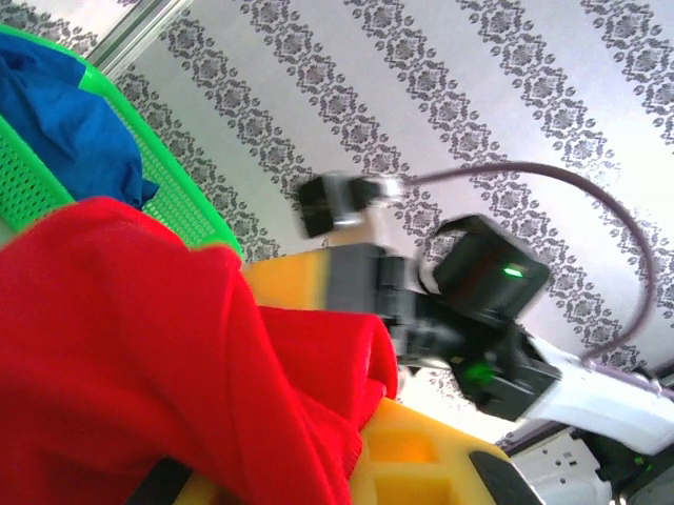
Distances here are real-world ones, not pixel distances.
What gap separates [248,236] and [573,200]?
0.56 m

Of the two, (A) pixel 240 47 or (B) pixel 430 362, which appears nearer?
(B) pixel 430 362

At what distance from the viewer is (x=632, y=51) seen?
0.61m

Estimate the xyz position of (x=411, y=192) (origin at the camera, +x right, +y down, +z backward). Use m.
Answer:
(0.137, -0.108, -0.702)

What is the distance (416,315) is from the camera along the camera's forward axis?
0.899ft

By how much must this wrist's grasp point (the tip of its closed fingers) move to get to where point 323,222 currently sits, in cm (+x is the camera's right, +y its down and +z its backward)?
(-0.5, -5.7, -19.0)

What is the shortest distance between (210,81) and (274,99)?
114mm

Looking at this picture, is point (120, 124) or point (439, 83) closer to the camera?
point (120, 124)

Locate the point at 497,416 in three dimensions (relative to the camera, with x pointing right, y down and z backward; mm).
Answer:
(130, 124, -319)

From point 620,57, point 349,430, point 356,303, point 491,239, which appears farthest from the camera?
point 620,57

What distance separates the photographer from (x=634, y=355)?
2.391 feet

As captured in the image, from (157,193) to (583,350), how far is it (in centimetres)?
76.9

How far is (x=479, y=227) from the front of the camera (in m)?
0.28

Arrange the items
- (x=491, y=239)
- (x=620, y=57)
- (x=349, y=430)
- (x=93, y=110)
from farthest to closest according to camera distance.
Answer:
(x=620, y=57) → (x=93, y=110) → (x=491, y=239) → (x=349, y=430)

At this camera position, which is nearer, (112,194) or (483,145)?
(112,194)

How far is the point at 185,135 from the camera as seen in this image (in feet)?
2.36

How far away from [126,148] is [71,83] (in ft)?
0.31

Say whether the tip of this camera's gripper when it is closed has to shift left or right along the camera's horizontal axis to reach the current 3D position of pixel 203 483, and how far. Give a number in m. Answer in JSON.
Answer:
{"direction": "left", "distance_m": 0.018}

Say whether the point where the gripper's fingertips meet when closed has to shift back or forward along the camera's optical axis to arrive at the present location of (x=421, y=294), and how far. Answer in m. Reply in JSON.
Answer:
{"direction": "forward", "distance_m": 0.194}

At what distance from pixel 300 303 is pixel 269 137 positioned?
0.57 meters

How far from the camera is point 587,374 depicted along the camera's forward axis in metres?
0.36

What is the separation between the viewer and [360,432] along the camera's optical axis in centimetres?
7.0

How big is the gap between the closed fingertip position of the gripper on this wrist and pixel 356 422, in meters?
0.02

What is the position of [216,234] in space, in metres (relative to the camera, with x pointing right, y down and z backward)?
(-0.170, -0.033, -0.622)

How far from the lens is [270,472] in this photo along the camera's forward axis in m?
0.06

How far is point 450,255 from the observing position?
297mm

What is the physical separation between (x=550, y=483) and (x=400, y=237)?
1.351 feet
